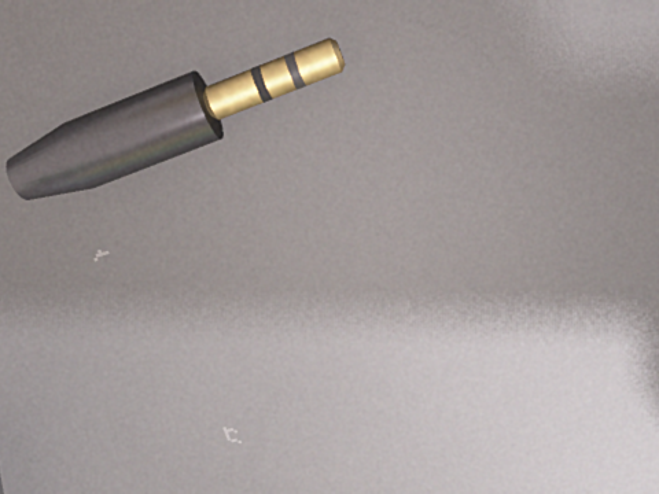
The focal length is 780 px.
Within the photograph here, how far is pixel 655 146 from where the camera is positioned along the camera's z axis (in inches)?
3.21

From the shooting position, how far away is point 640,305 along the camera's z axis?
0.087m

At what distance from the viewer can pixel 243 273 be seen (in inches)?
3.42

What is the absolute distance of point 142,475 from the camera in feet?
0.314

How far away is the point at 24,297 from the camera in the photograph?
3.46 inches

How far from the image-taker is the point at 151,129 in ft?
0.244

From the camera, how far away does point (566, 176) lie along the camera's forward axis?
0.271 ft

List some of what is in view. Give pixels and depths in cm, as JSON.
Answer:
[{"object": "plug", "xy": [158, 124], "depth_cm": 7.4}]

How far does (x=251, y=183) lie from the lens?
0.083 meters
